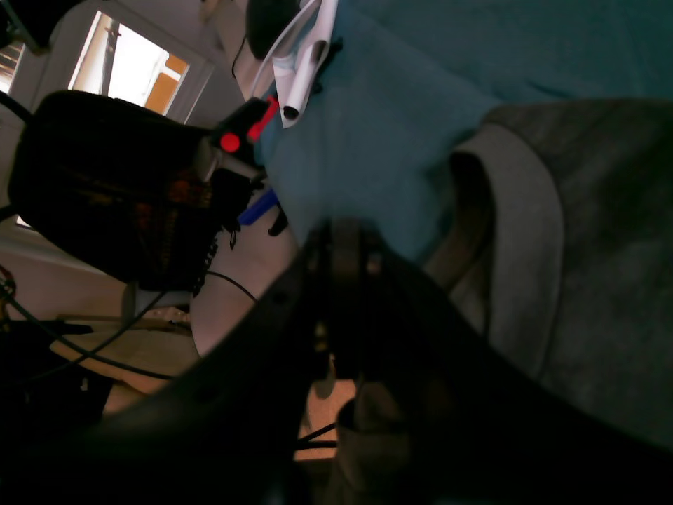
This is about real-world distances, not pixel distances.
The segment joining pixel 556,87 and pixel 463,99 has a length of 0.059m.
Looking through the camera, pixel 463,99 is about 0.244m away.
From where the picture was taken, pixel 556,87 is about 0.197m away.
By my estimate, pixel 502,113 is 0.208m from the camera.
